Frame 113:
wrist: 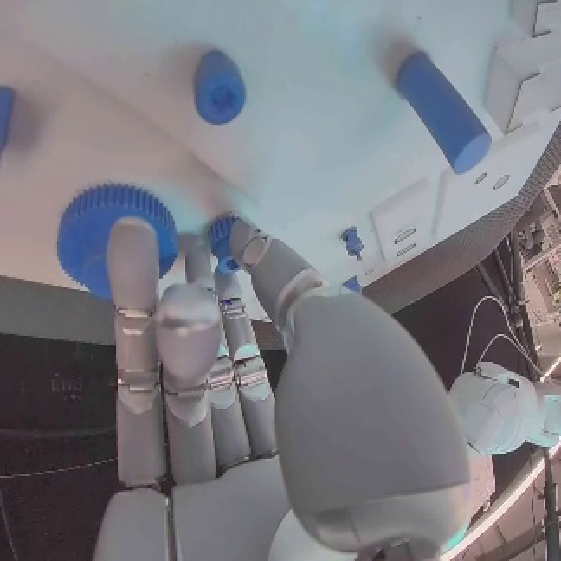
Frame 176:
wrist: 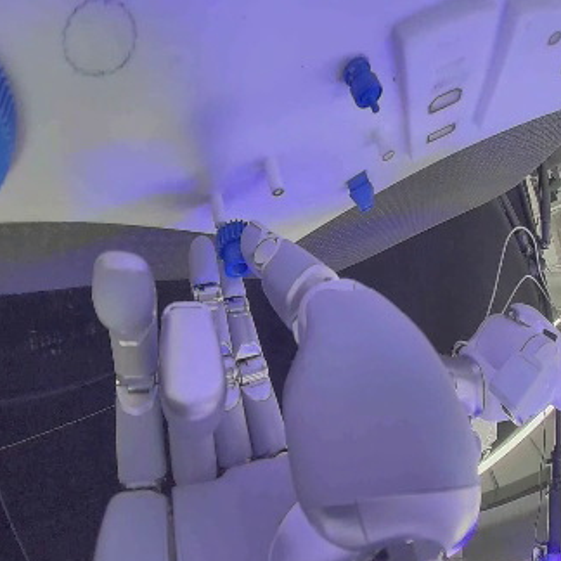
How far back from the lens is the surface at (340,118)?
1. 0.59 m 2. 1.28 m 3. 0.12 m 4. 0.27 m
3.
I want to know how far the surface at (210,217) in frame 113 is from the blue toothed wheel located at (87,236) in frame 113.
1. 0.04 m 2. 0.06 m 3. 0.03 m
2.
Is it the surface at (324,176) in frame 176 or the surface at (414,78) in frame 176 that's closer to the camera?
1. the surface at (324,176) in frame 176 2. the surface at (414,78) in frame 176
2.
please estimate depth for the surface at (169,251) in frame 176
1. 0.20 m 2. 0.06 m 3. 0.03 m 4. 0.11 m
1.
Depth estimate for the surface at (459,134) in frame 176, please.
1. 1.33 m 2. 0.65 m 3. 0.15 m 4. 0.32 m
3.
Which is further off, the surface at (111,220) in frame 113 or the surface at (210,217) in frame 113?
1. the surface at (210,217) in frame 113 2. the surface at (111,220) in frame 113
1.
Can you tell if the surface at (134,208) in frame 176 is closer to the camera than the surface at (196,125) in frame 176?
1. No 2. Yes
1.
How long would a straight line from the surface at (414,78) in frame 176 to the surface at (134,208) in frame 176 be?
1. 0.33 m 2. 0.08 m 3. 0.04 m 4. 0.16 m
4.
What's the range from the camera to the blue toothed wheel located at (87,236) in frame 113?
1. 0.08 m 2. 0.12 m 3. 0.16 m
1.
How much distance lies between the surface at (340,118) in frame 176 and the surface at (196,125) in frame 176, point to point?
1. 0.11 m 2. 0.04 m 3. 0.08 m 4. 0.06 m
3.
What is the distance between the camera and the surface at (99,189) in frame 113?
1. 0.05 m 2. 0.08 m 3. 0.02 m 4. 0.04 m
2.
